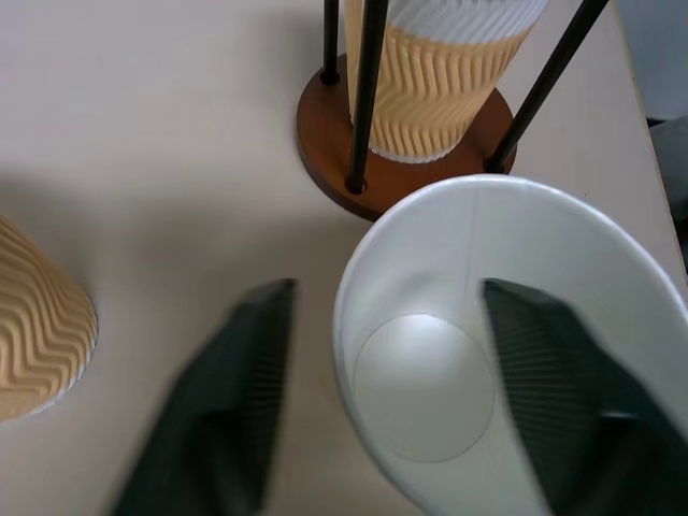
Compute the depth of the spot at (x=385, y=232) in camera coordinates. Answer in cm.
10.0 centimetres
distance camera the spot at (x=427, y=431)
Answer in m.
0.155 metres
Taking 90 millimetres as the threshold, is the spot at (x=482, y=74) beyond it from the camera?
yep
